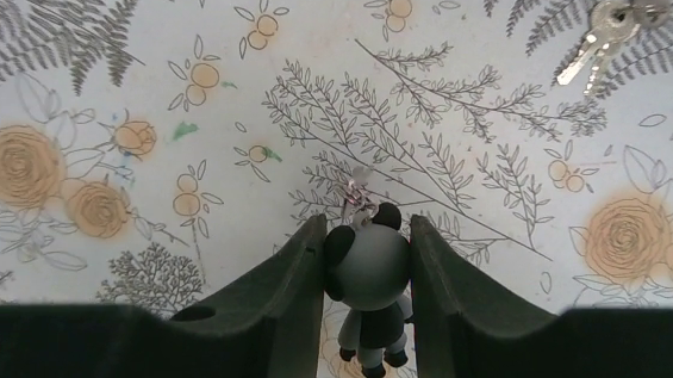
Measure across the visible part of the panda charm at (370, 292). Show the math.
Actual size ≈ 1.4 cm
Opposite edges: (328, 294), (403, 291)
Apparent size = √((403 - 328)² + (294 - 291)²) = 75 px
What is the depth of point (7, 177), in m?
0.22
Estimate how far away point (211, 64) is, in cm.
21.4
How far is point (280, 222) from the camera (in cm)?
22.2
